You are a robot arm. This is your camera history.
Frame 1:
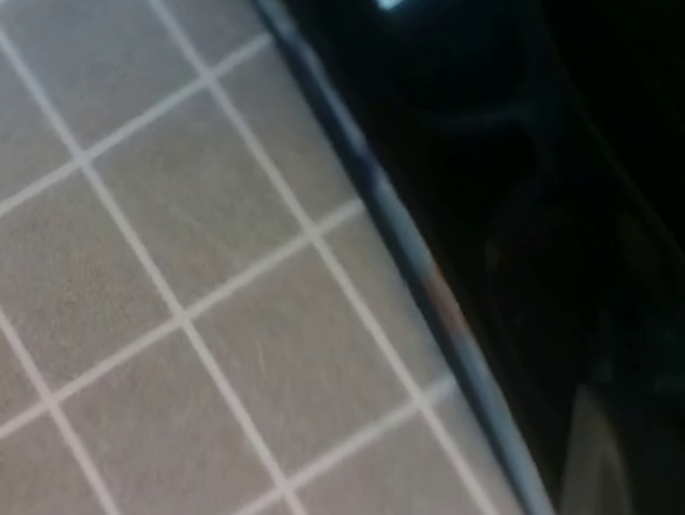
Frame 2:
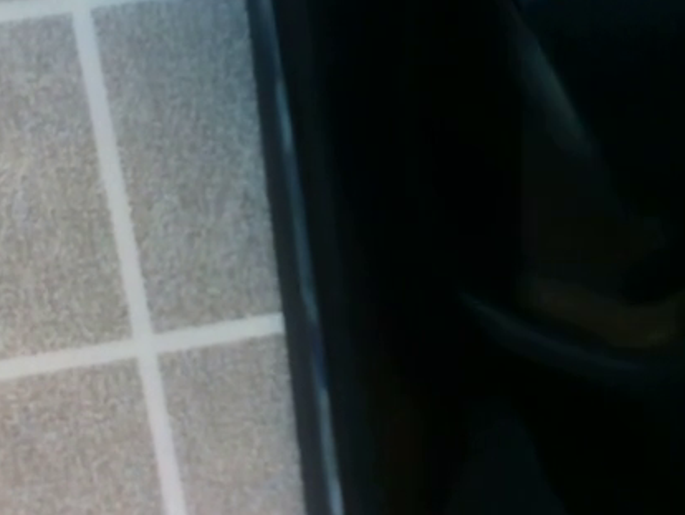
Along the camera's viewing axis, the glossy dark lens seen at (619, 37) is 0.13 meters out.
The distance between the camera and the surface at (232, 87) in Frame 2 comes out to 0.14 meters.
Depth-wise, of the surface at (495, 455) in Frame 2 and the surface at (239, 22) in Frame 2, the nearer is the surface at (495, 455) in Frame 2.
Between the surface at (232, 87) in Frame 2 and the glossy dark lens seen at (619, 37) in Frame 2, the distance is 0.05 meters.
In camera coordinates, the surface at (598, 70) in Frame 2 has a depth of 0.13 meters.
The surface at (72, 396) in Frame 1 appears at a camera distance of 0.25 meters.
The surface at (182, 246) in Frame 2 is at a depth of 0.14 meters.
